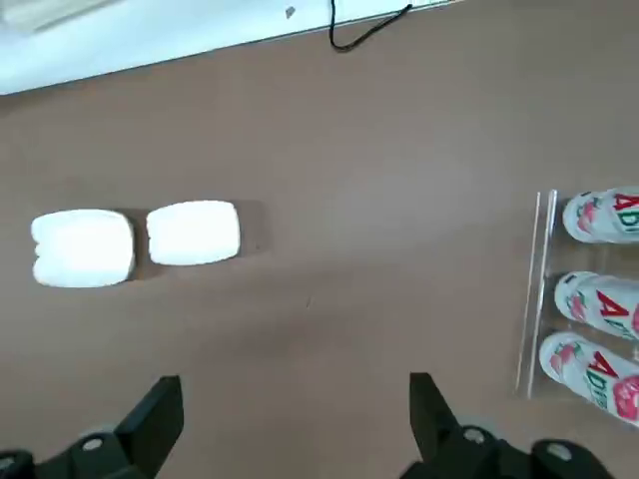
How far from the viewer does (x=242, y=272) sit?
0.58 metres

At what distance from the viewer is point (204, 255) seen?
1.782 feet

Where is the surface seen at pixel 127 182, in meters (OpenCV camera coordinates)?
(-0.300, -0.092, 0.596)

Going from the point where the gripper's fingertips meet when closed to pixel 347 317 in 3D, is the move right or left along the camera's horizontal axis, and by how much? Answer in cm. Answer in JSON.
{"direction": "right", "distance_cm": 4.9}

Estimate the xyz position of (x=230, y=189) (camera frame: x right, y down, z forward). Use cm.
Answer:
(-13.7, -7.9, 58.3)

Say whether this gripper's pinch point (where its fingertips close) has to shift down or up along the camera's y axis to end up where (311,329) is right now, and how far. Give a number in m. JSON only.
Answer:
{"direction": "down", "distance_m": 0.078}

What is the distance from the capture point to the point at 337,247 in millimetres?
572

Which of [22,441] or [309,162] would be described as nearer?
[309,162]

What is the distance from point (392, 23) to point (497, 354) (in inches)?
19.90

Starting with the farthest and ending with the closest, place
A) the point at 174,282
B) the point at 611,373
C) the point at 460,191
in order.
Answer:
the point at 174,282 → the point at 460,191 → the point at 611,373

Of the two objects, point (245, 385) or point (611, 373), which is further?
point (245, 385)

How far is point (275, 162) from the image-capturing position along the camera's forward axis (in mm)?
577

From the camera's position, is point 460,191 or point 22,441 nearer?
point 460,191

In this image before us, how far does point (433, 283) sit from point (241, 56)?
0.44 m

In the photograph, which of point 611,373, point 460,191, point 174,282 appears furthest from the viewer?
point 174,282

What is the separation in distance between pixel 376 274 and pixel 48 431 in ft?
1.89

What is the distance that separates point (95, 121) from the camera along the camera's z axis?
1.955 feet

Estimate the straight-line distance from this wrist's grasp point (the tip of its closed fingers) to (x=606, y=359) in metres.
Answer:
0.42

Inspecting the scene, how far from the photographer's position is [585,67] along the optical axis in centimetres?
53.8

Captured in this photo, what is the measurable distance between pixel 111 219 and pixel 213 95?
0.774ft

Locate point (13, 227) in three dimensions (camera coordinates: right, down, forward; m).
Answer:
(-0.489, -0.023, 0.610)

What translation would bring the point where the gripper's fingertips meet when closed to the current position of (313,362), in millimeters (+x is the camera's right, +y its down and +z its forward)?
(-3, 127, 421)

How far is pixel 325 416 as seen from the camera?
0.58 metres

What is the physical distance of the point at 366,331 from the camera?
57.0 centimetres

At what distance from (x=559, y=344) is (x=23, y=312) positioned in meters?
0.79

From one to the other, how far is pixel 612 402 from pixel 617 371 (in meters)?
0.03

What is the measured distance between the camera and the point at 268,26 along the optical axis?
0.57 metres
